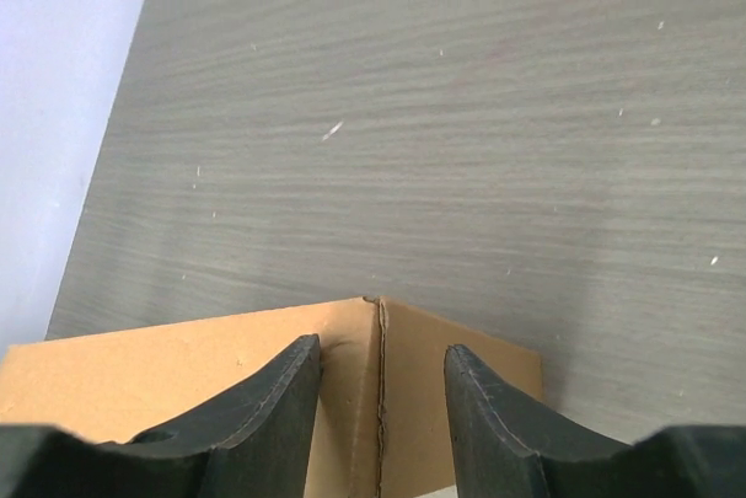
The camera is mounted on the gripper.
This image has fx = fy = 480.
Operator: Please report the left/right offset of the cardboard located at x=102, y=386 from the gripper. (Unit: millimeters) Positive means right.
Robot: -125
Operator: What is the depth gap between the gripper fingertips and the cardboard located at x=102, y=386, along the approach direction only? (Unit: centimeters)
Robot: 2
